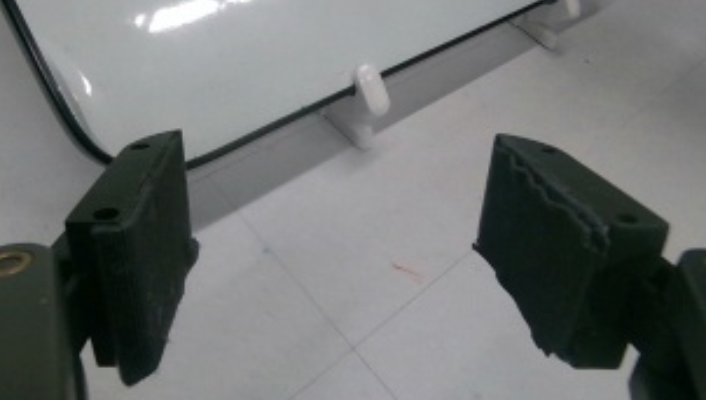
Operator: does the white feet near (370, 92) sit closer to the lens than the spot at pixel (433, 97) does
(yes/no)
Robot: Yes
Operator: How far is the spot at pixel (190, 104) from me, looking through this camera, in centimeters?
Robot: 17.4
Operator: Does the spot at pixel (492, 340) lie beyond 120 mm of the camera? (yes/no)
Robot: Yes
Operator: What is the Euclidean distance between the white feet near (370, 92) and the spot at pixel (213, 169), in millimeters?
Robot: 74
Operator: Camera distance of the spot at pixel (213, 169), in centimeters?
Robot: 21.2
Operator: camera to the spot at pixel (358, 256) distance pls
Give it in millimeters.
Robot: 207
